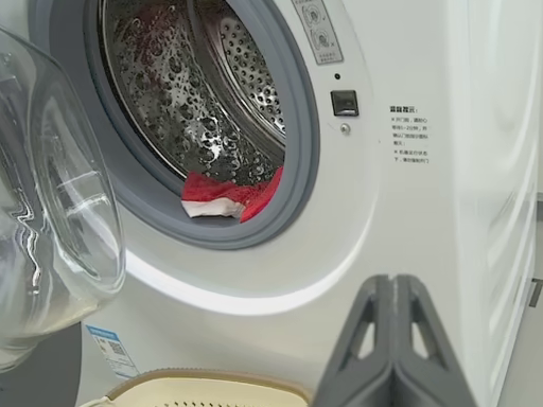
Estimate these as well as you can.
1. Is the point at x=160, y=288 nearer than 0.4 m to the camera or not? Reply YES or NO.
NO
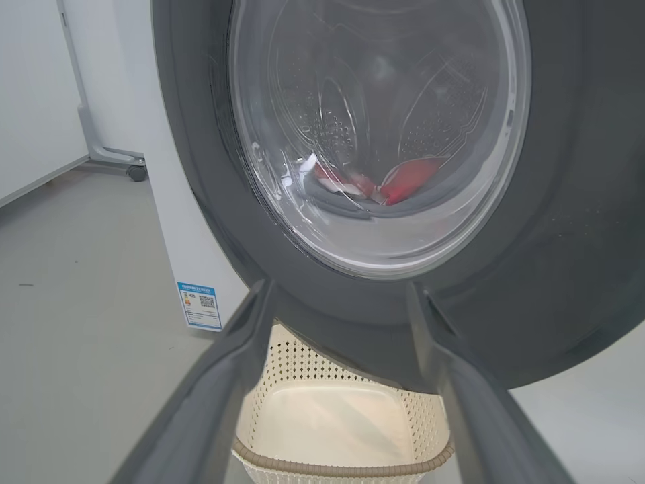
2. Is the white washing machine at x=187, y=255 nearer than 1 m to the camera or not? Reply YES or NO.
YES
